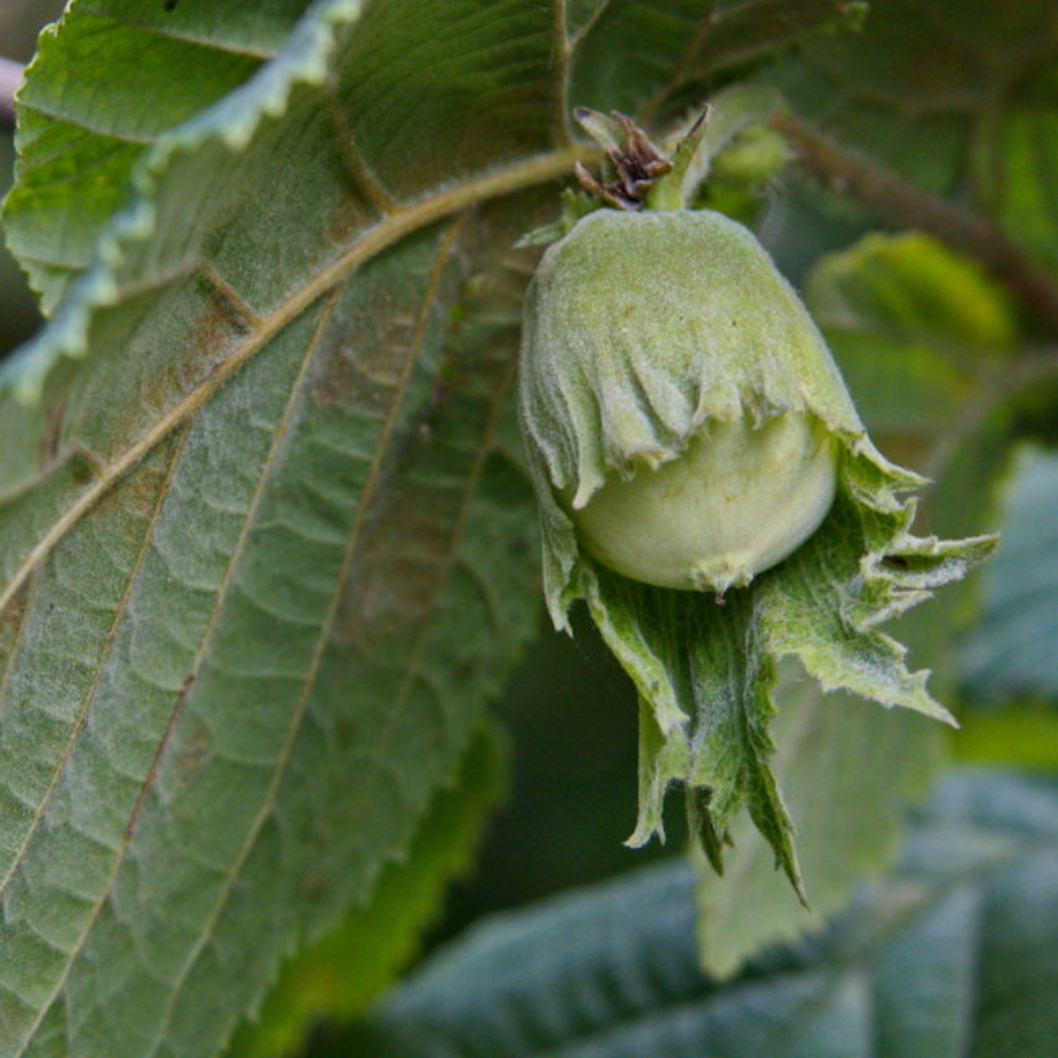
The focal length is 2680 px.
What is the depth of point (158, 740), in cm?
16.9
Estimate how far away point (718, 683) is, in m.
0.158
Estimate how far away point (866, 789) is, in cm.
20.8
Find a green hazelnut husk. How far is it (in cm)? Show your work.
Pixel: (713, 502)
Endpoints: (625, 211), (794, 879)
Apparent size = sqrt((794 - 625)**2 + (879 - 211)**2) = 689 px
Real size ~ 4.0 cm
Distance = focal length * real size / apparent size = 2680 * 4.0 / 689 = 15.6 cm
